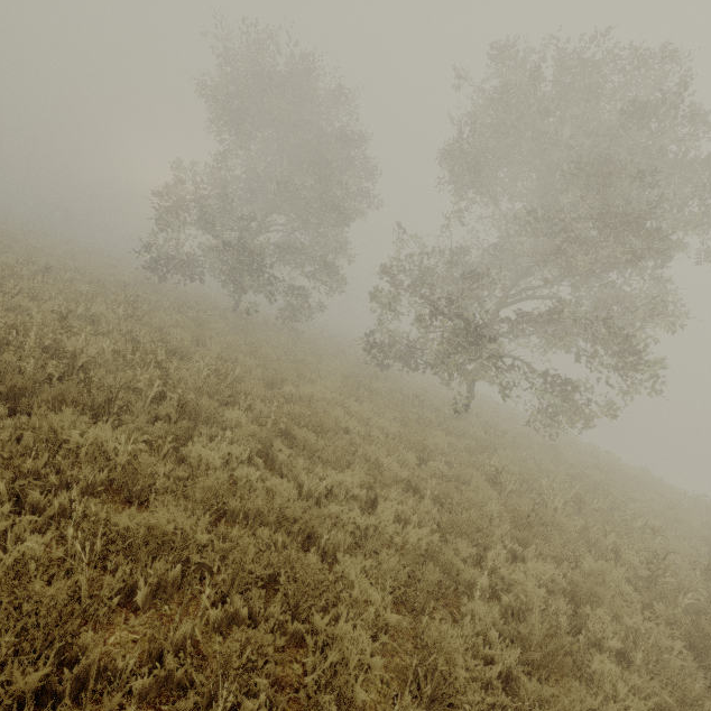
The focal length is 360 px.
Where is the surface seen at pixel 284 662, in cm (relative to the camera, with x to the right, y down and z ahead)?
(-57, 246, 288)

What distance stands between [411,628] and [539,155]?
14986mm

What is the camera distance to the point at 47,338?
618 cm

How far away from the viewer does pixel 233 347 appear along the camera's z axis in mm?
11607

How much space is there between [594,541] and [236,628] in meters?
6.67

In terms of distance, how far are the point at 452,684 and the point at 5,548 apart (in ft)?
12.1

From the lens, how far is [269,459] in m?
5.96

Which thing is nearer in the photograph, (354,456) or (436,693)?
(436,693)

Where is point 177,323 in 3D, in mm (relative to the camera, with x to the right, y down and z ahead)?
(-6258, -1118, 12613)

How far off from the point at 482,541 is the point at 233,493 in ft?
12.1

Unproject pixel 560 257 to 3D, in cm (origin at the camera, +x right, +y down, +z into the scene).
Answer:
(645, -309, 1133)

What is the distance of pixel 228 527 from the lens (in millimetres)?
3885

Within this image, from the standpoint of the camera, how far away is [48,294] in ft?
30.2

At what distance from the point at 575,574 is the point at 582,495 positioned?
524 cm

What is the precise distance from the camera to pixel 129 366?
672cm

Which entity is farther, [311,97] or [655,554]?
[311,97]

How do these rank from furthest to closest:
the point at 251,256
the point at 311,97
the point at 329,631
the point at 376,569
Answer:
the point at 311,97 → the point at 251,256 → the point at 376,569 → the point at 329,631

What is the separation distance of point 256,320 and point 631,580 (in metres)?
20.1

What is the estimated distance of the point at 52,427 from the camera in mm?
4212

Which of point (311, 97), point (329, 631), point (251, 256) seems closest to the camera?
point (329, 631)

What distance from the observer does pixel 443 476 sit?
7688 millimetres

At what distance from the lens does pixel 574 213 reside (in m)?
11.0

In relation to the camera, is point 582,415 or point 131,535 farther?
point 582,415
